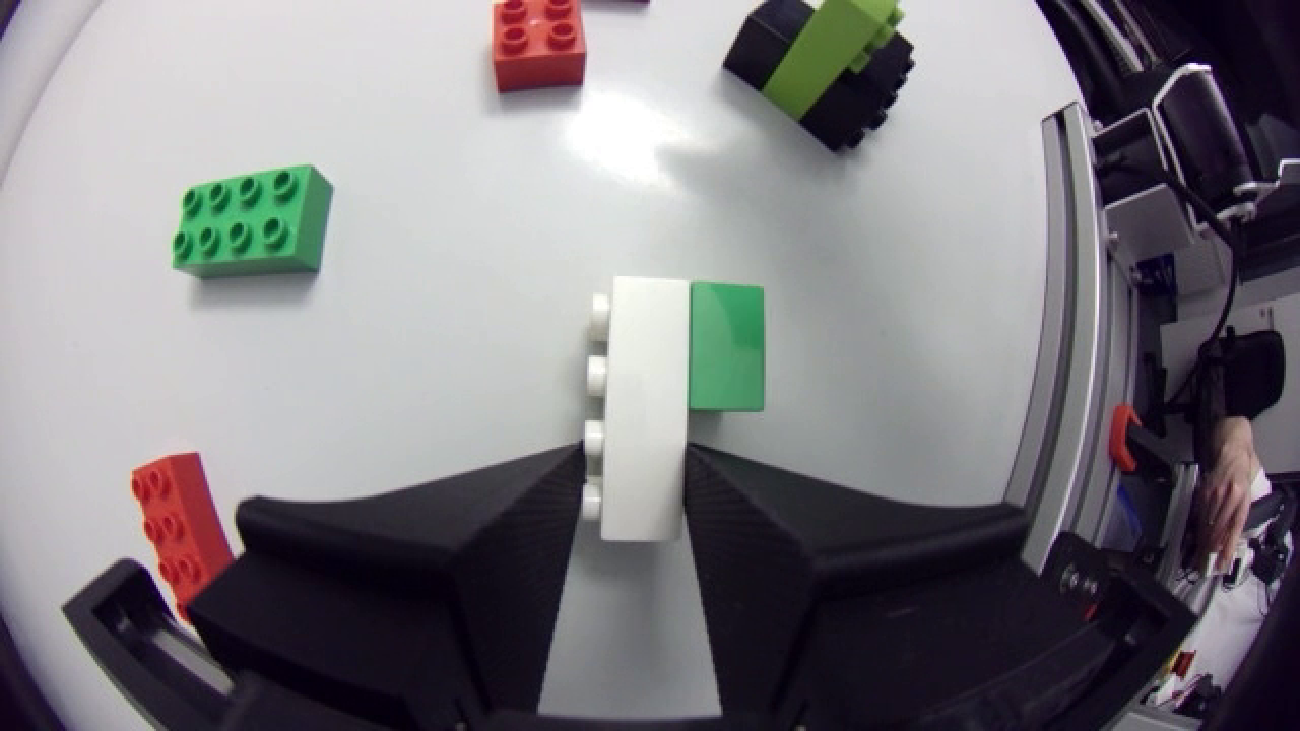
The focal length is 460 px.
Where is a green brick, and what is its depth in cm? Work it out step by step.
Position in the image: (724, 303)
Endpoints: (726, 408), (729, 284)
Size in the image = sqrt((729 - 726)^2 + (408 - 284)^2) = 124 px
Physical size ≈ 3.3 cm
Depth = focal length * physical size / size in the image = 460 * 3.3 / 124 = 12.2 cm
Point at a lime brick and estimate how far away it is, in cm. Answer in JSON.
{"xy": [850, 27], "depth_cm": 10.8}
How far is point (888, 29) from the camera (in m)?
0.10
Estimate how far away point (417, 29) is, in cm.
14.4
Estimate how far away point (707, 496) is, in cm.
8.5
